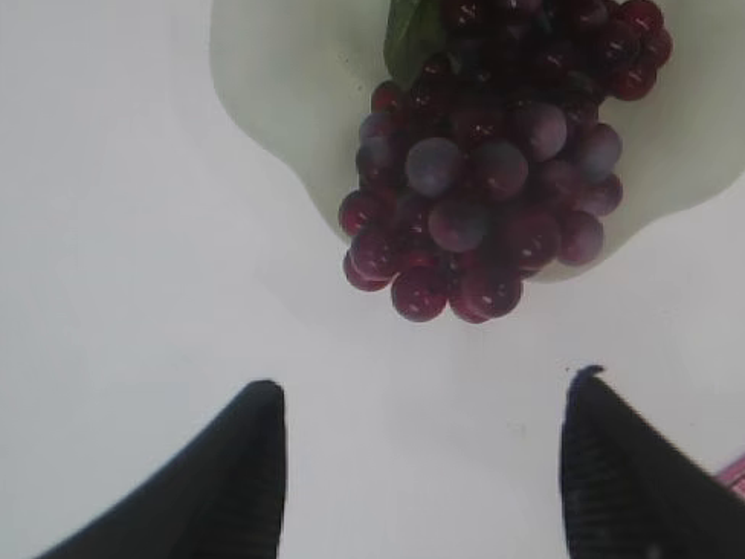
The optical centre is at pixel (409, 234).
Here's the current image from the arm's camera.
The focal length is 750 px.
Taking the camera as the origin, where is the grapes? Express it as x, y, z in mm along x right, y up, z backward. [25, 25, -225]
